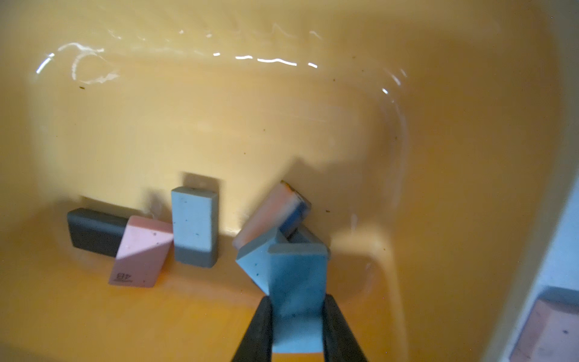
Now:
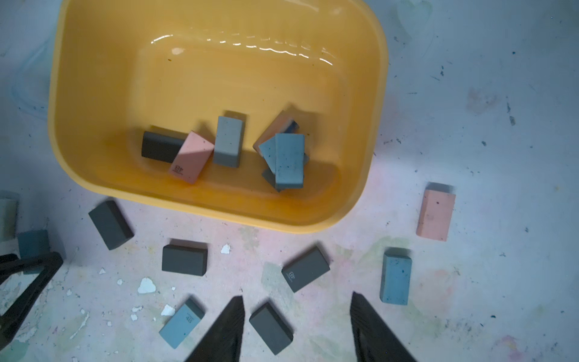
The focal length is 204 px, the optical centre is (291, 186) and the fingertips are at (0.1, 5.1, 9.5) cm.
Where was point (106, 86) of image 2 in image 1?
out of view
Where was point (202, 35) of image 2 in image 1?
[124, 40]
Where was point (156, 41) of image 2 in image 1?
[55, 55]
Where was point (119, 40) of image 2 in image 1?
out of view
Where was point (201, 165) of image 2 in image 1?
[158, 263]
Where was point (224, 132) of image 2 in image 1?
[184, 217]
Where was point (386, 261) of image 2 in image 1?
out of view
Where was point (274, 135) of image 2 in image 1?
[265, 245]
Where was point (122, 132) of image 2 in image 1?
[40, 210]
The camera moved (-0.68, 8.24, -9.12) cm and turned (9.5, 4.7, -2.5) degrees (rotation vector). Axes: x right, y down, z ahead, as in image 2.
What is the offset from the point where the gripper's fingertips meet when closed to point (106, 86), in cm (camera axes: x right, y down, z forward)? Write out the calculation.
Same point in image 1: out of view, so can't triangulate
Depth: about 18.7 cm
Right of the camera: about -17.1 cm
Down from the camera: about -8.6 cm
From the fingertips = (right, down, depth) - fingertips = (-17.1, -8.6, 18.7) - (0.1, 5.1, 9.5) = (-17.2, -13.7, 9.2) cm
Between the fingers? no
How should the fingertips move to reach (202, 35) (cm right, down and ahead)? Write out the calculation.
Same point in image 1: (124, 40)
Lens distortion: small
Corrected for the turn = (124, 40) rotated by (-9.5, -4.7, 2.5) degrees = (119, 71)
Parallax in x = 119 - 202 = -83 px
Pixels from centre = 119 - 291 = -172 px
Depth = (focal length * move right - pixels from centre * move ahead) / parallax = (204 * (-0.68) - (-172) * (-9.12)) / (-83) = (-138.72 - 1568.64) / (-83) = -1707.36 / (-83) = 20.6 cm
Right of the camera: about -9.0 cm
Down from the camera: about -14.4 cm
From the fingertips = (right, down, depth) - fingertips = (-9.0, -14.4, 20.6) - (0.1, 5.1, 9.5) = (-9.1, -19.5, 11.1) cm
Between the fingers? no
